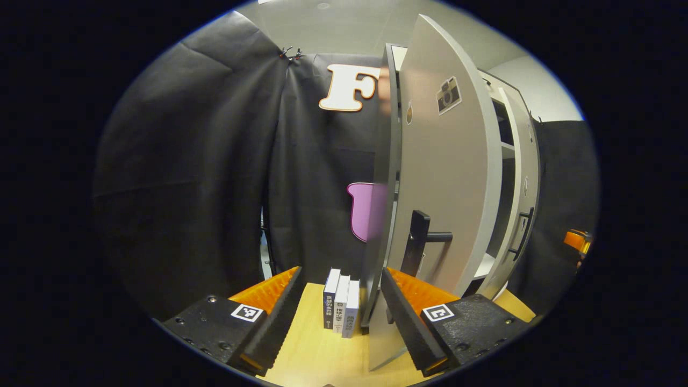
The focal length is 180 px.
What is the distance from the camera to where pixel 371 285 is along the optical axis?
36.3 cm

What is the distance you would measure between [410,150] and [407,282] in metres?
0.246

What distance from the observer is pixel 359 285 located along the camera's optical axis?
518 mm

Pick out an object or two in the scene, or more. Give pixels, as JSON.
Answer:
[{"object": "wooden table", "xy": [316, 355]}]

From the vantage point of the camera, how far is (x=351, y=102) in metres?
0.603

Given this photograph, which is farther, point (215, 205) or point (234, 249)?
point (234, 249)

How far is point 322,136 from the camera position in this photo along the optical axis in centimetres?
64.7

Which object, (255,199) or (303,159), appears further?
(303,159)

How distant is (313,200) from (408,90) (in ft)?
1.827

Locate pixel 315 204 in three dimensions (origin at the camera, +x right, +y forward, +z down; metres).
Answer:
(-0.113, 0.689, 0.037)

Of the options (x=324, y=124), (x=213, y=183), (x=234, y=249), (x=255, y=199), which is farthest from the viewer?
(x=324, y=124)

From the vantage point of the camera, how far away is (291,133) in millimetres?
623

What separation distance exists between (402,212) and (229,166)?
1.446ft

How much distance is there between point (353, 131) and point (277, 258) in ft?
2.226

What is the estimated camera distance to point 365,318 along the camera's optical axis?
14.86 inches

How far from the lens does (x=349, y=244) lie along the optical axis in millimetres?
710

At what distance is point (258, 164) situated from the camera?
515mm

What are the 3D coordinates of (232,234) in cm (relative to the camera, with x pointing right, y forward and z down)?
(-32.0, 41.3, 12.5)
